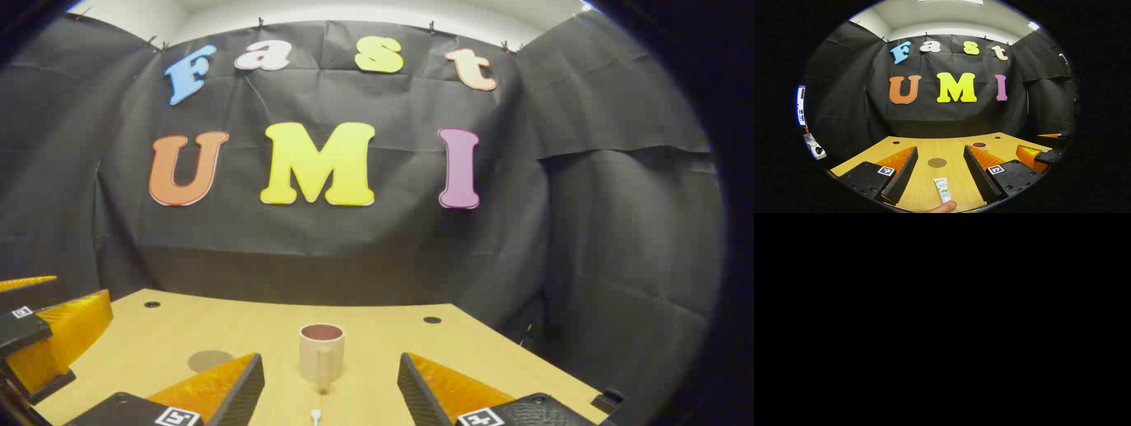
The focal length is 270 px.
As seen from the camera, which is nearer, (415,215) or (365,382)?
(365,382)

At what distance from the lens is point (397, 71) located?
0.911 m

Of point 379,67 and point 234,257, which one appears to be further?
point 379,67

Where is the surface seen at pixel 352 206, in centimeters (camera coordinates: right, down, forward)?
(-7.6, -2.3, 80.2)

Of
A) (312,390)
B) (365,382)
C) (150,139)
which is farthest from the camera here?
(150,139)

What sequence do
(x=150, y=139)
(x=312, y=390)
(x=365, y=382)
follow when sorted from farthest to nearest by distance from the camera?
1. (x=150, y=139)
2. (x=365, y=382)
3. (x=312, y=390)

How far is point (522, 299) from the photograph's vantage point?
832mm

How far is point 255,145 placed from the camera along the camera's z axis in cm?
79.6

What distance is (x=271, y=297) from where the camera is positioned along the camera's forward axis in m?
0.732

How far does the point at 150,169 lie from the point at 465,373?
119.3cm

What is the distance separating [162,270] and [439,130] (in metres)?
1.113

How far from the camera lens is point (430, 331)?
23.35 inches

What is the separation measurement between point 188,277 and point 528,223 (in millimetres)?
1206

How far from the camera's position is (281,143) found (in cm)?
80.4

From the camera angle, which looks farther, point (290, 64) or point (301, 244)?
point (290, 64)

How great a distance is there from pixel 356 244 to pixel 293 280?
230 mm

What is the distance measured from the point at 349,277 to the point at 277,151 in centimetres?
51.7

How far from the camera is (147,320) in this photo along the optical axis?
1.349 feet

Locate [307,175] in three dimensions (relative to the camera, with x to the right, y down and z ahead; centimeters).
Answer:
(-21.4, -13.9, 80.2)

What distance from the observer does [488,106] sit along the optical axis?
89.7cm

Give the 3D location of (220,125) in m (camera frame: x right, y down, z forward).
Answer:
(-0.538, -0.380, 0.778)

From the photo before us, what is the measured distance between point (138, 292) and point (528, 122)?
1620mm

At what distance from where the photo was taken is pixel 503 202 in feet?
2.783
